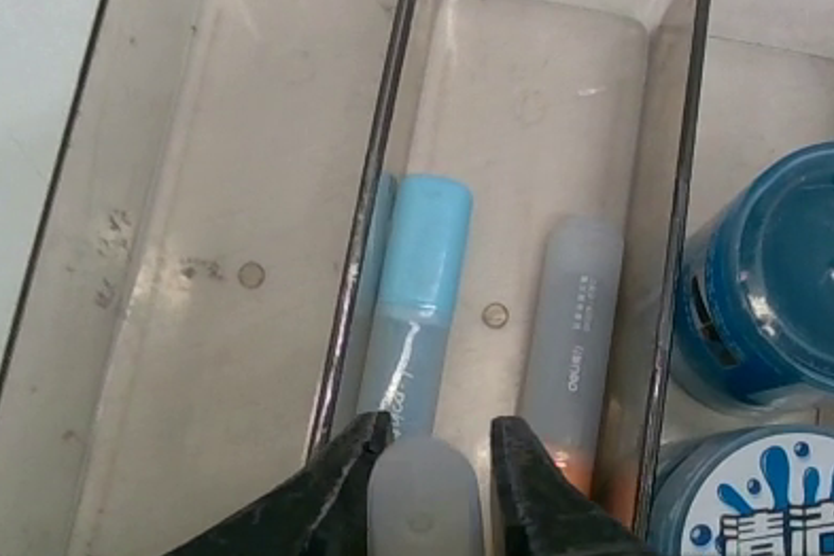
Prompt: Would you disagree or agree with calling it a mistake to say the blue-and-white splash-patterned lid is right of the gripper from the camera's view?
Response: disagree

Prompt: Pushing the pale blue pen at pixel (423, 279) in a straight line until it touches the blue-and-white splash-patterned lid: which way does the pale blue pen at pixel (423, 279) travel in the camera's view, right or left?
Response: right

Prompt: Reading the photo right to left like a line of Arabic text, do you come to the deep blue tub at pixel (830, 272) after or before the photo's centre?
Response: before

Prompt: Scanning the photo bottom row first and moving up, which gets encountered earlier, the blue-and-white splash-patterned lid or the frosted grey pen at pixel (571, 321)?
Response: the blue-and-white splash-patterned lid

